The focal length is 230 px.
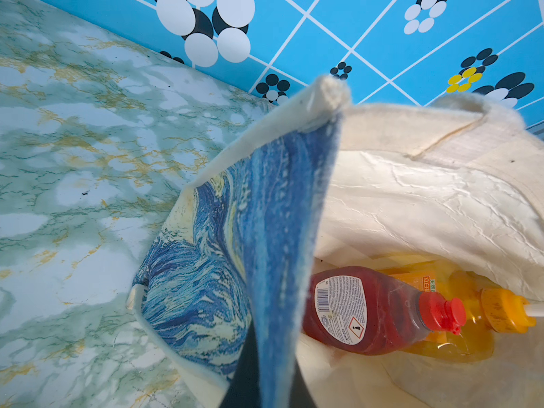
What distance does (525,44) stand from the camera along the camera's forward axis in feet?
1.288

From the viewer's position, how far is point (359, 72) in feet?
1.424

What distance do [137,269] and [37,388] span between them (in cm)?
11.3

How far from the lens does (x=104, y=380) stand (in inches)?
8.77

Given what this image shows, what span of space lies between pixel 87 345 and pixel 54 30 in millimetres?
373

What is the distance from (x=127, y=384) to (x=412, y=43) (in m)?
0.595

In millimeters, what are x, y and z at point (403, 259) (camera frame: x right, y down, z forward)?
(178, 70, 322)

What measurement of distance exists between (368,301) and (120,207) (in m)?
0.308

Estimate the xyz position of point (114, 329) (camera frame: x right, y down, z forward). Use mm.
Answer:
(-165, 122, 237)

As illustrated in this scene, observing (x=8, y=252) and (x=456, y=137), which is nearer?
(x=456, y=137)

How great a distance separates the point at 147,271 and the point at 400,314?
27.3 centimetres

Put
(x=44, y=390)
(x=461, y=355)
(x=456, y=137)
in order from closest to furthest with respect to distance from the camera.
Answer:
(x=456, y=137), (x=44, y=390), (x=461, y=355)

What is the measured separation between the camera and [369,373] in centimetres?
32.7

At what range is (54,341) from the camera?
21.2 centimetres

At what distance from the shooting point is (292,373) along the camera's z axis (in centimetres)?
6.7

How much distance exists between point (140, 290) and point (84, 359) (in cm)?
6.9

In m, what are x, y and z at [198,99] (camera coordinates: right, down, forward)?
(-0.126, -0.168, 0.376)

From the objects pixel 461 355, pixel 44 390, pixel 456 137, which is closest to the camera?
pixel 456 137

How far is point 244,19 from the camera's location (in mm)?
336

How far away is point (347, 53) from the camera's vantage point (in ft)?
1.306

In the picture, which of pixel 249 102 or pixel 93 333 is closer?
pixel 93 333

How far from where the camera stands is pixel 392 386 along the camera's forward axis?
1.045ft
